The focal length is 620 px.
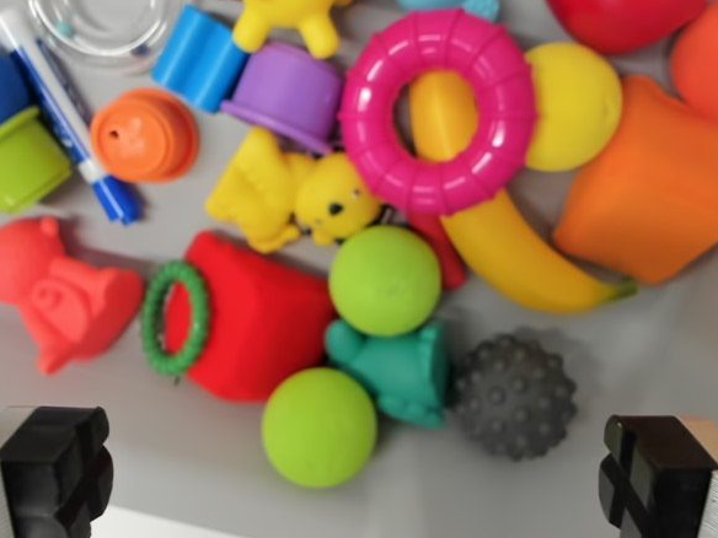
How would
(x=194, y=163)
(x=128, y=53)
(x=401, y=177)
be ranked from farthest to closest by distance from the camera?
(x=194, y=163)
(x=128, y=53)
(x=401, y=177)

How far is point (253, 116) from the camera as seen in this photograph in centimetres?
29.8

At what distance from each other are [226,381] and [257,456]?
4.7 cm

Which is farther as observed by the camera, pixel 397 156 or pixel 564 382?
pixel 564 382

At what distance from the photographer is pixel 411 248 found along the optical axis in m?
0.32

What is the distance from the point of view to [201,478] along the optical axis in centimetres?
34.0

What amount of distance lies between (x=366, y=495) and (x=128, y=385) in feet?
0.46

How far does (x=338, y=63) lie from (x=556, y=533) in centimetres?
26.1

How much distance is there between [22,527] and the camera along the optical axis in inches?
3.77

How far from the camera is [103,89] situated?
0.34 m

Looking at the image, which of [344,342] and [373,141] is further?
[344,342]

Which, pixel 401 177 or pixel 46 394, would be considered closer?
pixel 401 177

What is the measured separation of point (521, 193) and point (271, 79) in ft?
0.48

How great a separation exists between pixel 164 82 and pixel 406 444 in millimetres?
221

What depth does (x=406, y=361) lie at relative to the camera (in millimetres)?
335

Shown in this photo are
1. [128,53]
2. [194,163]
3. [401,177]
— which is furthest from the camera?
[194,163]

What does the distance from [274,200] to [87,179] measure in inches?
3.87

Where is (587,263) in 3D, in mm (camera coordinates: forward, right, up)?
(365, 124, 3)

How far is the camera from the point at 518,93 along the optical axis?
0.28m

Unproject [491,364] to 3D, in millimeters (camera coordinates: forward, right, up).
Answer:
(339, 67, -48)

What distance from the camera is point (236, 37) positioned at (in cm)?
29.5

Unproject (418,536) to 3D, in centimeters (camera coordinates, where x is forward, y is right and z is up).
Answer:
(33.4, 2.9, -13.3)

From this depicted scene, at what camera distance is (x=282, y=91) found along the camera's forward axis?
0.30 m
